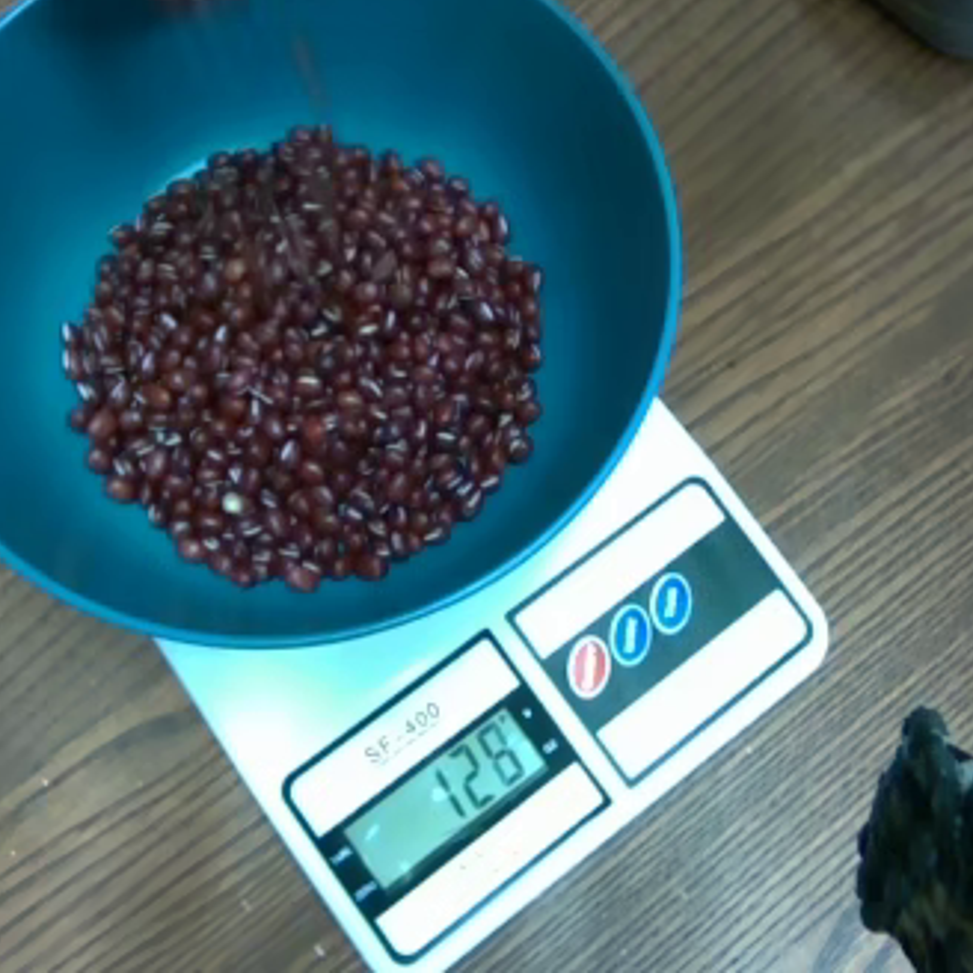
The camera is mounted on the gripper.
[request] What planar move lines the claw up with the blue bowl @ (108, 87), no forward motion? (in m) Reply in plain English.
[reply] 0.081 m to the left and 0.046 m up, roughly.
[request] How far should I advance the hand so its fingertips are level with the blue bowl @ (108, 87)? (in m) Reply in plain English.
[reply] 0.185 m in the pointing direction.
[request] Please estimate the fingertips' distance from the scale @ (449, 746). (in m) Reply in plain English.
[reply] 0.165 m in a straight line.
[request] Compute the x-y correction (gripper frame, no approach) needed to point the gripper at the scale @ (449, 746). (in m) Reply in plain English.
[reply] The sideways and vertical offset from the gripper's axis to the scale @ (449, 746) is 0.006 m to the right and 0.111 m down.
